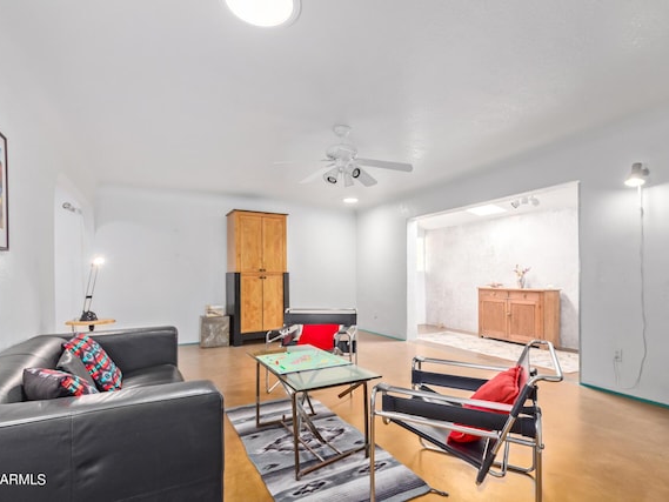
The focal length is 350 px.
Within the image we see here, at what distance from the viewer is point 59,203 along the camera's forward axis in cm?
447

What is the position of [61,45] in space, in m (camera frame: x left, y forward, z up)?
(1.63, 2.13, 1.23)

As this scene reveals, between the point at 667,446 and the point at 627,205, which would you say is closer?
the point at 667,446

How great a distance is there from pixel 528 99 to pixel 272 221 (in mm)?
4271

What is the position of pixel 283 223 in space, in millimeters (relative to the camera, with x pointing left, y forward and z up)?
(887, 6183, 475)

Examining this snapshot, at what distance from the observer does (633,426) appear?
263 centimetres

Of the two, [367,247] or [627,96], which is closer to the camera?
[627,96]

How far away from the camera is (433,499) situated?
1826 millimetres

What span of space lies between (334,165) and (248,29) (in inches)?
63.0

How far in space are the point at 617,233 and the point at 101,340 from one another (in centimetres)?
462

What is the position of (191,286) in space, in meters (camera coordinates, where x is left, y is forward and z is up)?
(2.44, 6.00, -0.60)

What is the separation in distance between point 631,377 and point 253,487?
339cm

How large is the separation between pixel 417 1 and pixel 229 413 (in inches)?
125

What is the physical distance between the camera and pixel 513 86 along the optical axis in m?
2.59

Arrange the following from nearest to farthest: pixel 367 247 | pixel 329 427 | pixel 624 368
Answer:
pixel 329 427, pixel 624 368, pixel 367 247

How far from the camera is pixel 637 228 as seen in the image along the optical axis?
10.3 feet

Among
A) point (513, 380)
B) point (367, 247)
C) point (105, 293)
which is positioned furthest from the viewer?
point (367, 247)

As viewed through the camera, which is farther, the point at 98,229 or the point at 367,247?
the point at 367,247

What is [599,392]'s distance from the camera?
3.37 meters

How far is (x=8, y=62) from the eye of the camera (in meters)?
2.07

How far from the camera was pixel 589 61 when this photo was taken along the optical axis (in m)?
2.28

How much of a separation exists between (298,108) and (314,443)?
258cm

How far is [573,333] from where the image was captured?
5.47m
